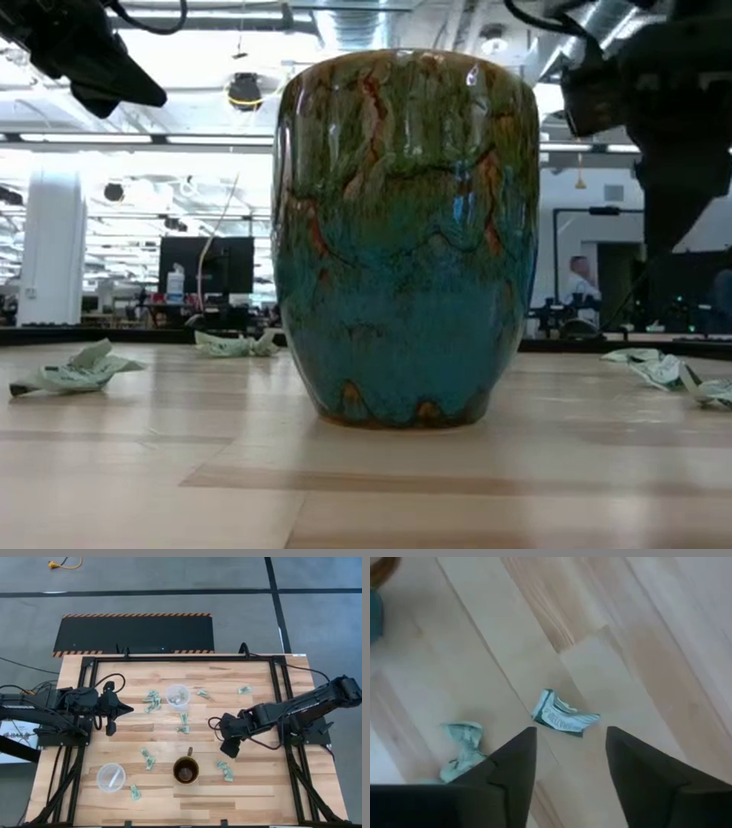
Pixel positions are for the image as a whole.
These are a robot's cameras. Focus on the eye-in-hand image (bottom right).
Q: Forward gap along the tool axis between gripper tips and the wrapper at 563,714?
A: Around 6.9 centimetres.
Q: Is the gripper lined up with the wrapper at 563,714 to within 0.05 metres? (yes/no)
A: Yes.
